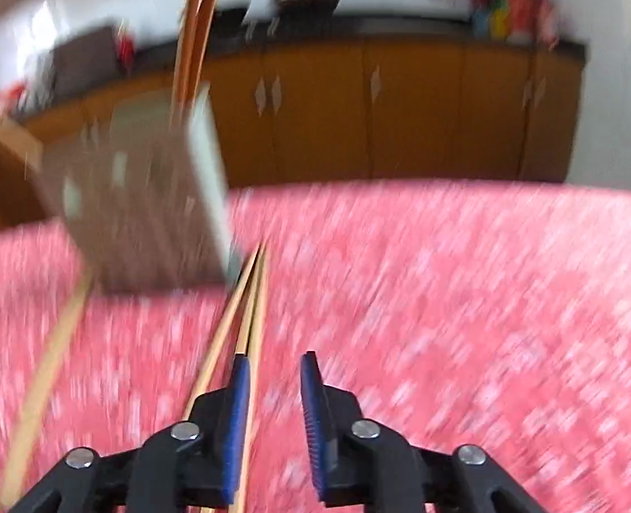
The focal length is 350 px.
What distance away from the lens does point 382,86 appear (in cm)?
122.9

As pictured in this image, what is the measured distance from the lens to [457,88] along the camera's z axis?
1.239m

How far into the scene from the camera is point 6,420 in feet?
0.549

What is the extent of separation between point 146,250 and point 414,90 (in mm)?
1314

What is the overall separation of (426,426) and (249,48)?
4.204ft

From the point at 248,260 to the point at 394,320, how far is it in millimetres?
138

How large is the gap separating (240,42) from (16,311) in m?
1.216

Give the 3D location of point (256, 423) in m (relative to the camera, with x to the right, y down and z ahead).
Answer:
(-0.033, 0.098, 0.186)

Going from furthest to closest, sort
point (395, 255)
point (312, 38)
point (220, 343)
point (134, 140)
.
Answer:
1. point (312, 38)
2. point (395, 255)
3. point (220, 343)
4. point (134, 140)

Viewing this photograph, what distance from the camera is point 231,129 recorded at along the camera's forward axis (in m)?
1.272

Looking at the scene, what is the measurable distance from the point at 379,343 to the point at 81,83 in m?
1.830

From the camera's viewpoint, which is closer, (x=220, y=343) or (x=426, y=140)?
(x=220, y=343)

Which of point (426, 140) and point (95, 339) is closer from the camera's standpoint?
point (95, 339)

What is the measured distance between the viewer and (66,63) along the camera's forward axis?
1319mm

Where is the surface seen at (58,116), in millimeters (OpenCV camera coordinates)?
(-1050, -617, 1083)

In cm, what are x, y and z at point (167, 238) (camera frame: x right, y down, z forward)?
(-10.5, -1.4, 23.4)

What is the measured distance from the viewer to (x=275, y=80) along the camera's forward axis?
1.176m

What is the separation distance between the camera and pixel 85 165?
0.599 feet

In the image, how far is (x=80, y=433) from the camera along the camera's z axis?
0.562 ft

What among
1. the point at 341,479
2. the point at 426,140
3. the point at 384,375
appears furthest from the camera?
the point at 426,140

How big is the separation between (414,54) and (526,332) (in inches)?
49.91

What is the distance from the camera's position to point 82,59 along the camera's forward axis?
1333 millimetres

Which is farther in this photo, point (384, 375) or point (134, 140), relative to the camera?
point (384, 375)
